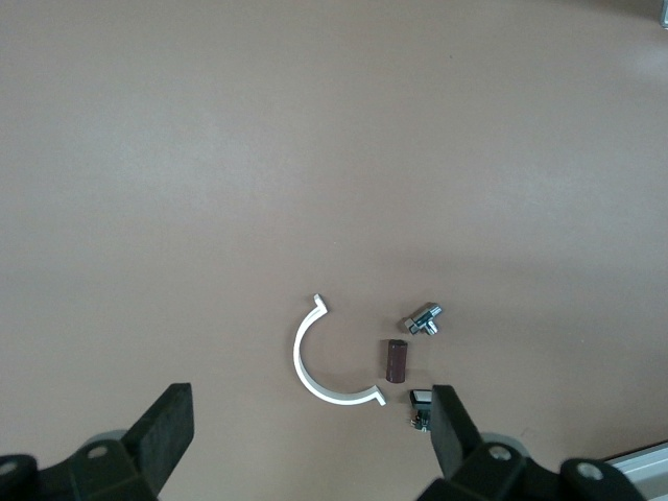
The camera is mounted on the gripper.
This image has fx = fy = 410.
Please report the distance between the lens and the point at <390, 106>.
approx. 59.3 centimeters

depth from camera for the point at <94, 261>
approx. 60.6 centimeters

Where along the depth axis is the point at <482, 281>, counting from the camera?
approx. 63.0 centimeters

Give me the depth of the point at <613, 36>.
approx. 59.2 centimeters

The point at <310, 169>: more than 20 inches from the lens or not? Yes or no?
yes

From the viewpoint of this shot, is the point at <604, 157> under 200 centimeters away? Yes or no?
yes

